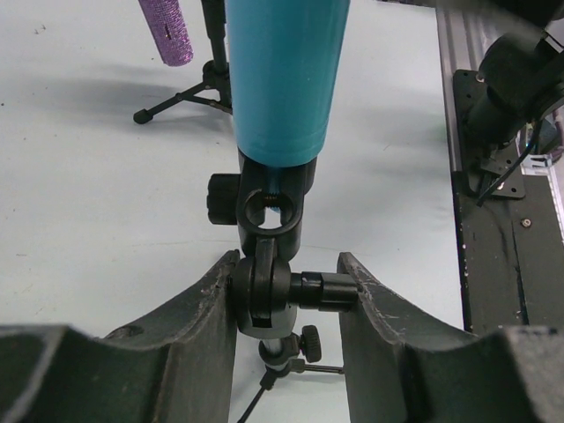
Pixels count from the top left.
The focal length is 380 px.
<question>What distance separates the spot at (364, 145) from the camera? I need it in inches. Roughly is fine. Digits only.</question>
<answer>19</answer>
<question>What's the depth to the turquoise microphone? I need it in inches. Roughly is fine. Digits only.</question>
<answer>4</answer>
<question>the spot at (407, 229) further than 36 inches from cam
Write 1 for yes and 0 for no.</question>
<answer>0</answer>
